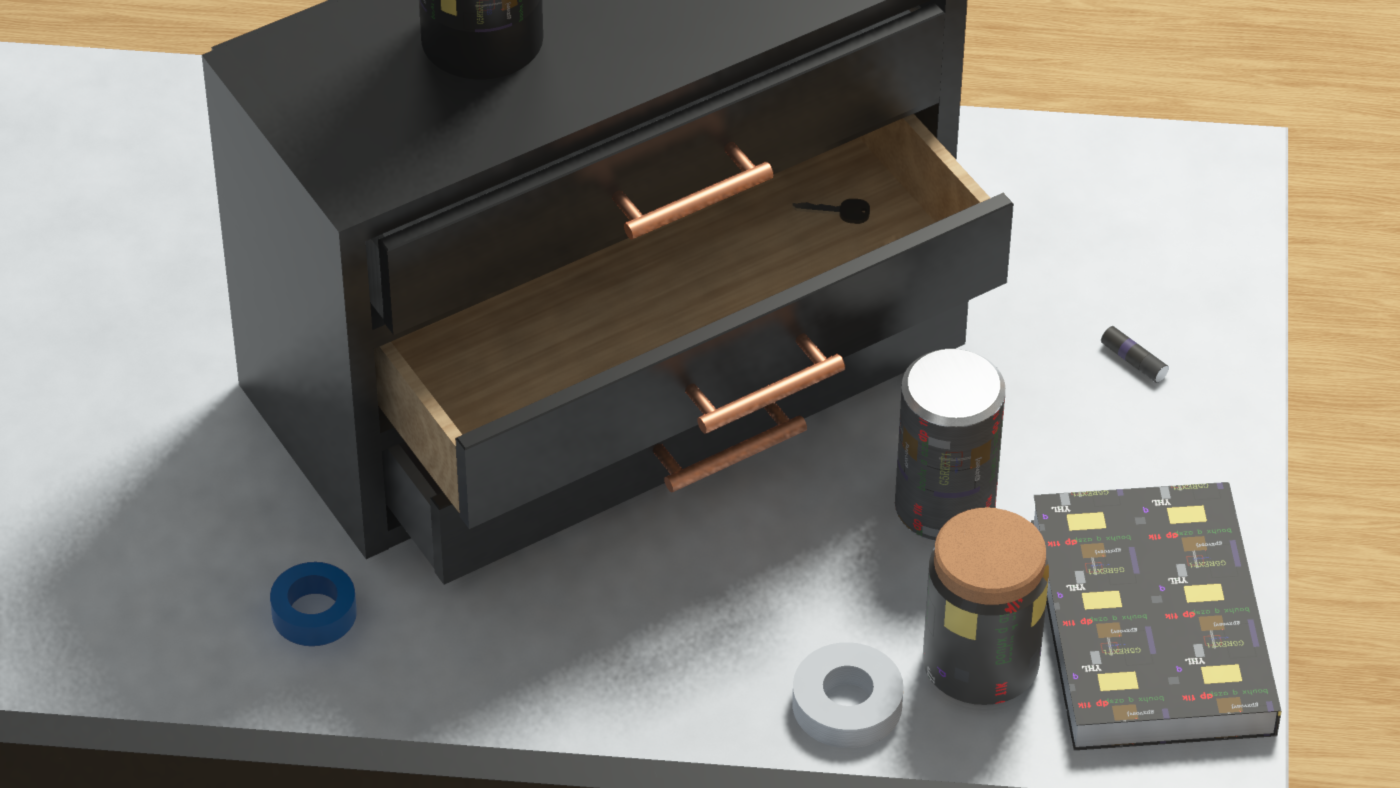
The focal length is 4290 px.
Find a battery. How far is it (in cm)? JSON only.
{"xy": [1134, 354], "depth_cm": 288.0}
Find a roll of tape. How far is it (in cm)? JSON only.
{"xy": [309, 584], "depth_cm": 274.8}
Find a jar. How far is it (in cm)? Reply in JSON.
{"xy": [985, 606], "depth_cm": 262.4}
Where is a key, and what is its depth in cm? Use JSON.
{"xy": [845, 210], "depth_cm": 282.1}
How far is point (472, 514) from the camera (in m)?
2.634
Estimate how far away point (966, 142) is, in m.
3.032
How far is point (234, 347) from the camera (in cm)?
284.8
